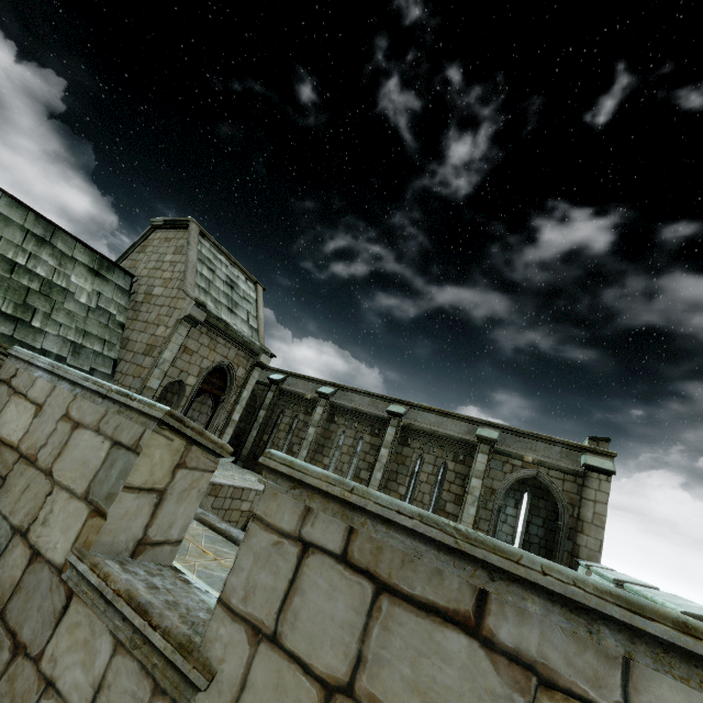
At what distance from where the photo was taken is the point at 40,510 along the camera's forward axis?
2191 mm

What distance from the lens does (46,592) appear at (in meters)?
1.90

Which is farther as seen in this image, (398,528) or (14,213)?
(14,213)

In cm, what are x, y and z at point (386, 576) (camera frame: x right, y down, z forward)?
(13, 83, 130)

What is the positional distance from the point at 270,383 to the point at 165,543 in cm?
1640

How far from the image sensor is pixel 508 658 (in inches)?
42.5

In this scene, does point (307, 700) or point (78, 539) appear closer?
point (307, 700)

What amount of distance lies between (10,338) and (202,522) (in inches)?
293

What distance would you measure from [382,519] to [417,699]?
20.7 inches

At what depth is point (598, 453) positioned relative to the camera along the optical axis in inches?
470

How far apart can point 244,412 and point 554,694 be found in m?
21.3

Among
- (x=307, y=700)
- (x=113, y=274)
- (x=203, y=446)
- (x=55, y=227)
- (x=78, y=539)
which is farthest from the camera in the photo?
(x=113, y=274)

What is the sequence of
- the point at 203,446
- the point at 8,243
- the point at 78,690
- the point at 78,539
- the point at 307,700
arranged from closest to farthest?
the point at 307,700
the point at 78,690
the point at 78,539
the point at 203,446
the point at 8,243

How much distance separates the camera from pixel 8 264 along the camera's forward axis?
954 cm

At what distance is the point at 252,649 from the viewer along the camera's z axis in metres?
1.37

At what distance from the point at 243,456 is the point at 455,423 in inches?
403

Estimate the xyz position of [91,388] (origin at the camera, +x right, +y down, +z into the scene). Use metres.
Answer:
(-1.83, 0.26, 2.48)

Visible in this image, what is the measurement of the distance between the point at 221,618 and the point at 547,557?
16.4m

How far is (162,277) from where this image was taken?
12.8m

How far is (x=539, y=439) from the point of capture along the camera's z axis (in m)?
12.8

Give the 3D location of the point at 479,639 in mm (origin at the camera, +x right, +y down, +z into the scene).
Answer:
(410, 924, 1126)

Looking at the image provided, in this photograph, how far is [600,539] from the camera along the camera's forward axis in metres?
10.7
